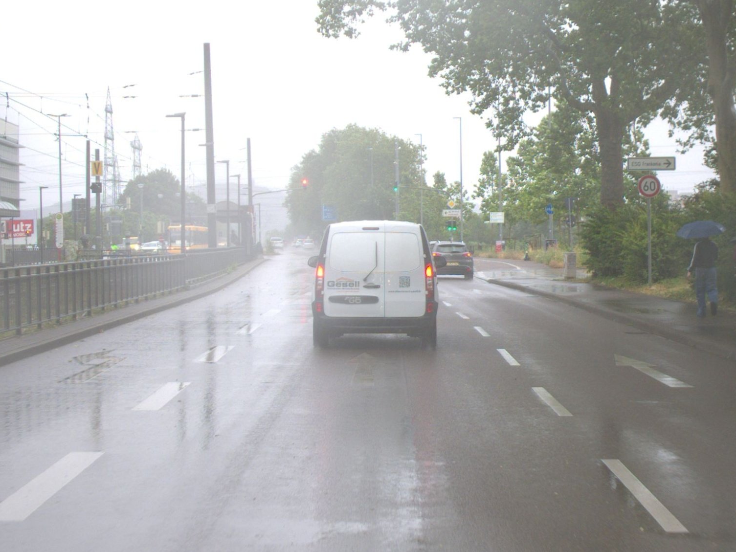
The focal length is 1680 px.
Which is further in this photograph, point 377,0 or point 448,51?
point 377,0

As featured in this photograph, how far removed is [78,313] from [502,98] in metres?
32.8

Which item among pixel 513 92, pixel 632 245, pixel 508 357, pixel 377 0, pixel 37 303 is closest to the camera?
pixel 508 357

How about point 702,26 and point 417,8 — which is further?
point 417,8

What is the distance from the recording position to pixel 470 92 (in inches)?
2289

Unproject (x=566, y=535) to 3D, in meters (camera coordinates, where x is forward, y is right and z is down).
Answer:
(7.44, 0.88, 1.15)

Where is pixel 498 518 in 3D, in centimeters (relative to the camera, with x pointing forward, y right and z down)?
(810, 63, 117)

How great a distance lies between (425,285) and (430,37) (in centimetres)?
2926

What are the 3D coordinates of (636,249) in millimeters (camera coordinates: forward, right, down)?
(45092, 7255, -708)

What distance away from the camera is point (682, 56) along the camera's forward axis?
3957cm

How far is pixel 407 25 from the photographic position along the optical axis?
50708 millimetres

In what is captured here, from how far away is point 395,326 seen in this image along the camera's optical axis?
22792 millimetres

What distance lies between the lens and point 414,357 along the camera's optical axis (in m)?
22.4

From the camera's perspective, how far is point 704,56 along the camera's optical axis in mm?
38853

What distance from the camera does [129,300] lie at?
32.9 m

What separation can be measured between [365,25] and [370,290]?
104ft

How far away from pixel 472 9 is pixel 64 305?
2520cm

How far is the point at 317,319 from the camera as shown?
22.1 m

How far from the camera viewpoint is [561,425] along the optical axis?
12.5 meters

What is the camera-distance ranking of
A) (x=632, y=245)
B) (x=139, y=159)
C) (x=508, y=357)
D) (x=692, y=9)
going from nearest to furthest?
(x=508, y=357) < (x=692, y=9) < (x=139, y=159) < (x=632, y=245)

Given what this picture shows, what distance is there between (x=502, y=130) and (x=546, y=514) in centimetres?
5131

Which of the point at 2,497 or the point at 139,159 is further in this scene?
the point at 139,159

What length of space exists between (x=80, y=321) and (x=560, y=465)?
15646 millimetres
